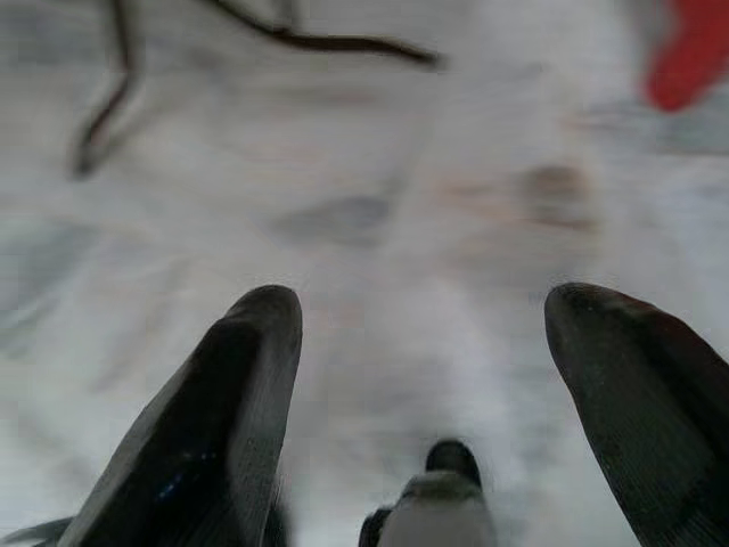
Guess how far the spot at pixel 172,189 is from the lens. approximately 74.6 cm
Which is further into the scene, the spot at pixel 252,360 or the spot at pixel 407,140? the spot at pixel 407,140
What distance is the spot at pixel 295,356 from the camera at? approximately 9.1 cm
